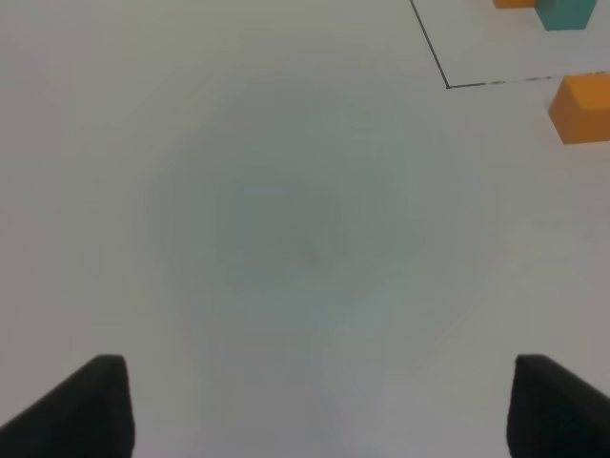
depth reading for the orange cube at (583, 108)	46.1 cm
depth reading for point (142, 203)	44.6 cm
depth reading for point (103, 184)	45.6 cm
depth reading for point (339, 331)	38.4 cm
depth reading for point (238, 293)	40.0 cm
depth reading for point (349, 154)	47.8 cm
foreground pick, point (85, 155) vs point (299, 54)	Point (85, 155)
